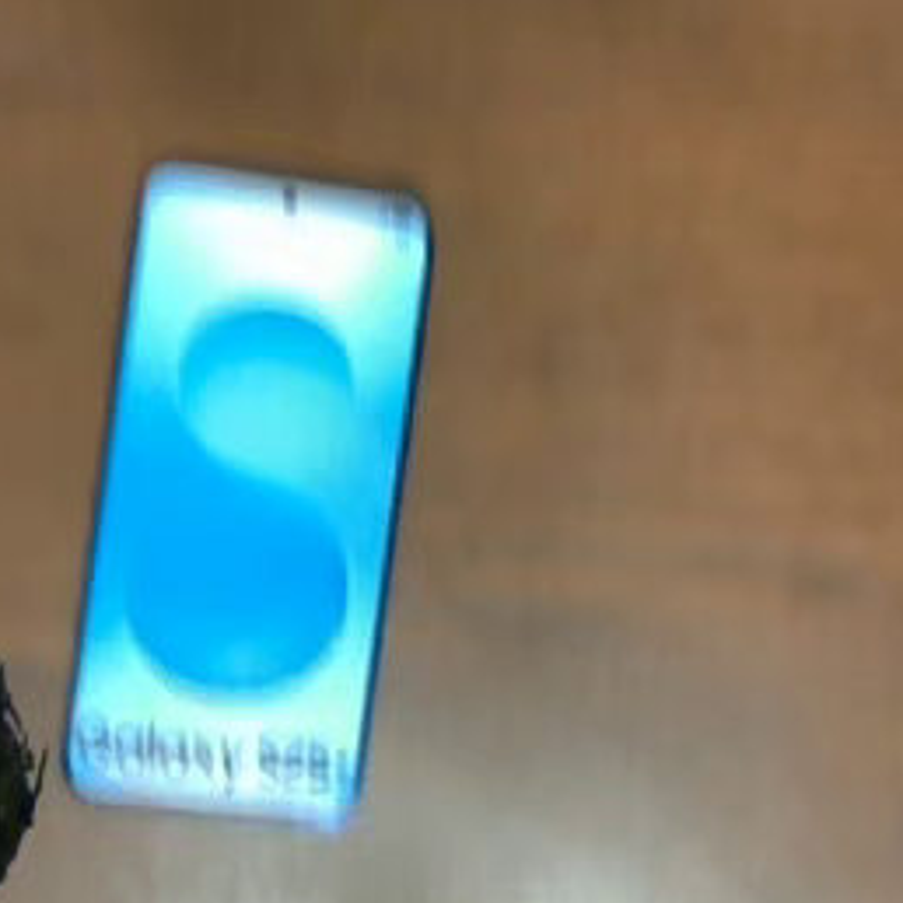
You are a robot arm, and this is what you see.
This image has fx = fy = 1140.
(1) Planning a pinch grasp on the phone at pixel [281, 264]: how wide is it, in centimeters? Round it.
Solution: Best guess: 7 centimeters.
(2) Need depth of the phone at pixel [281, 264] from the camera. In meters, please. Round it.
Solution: It's about 0.29 meters away.
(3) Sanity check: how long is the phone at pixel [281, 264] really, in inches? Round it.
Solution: Roughly 6 inches.
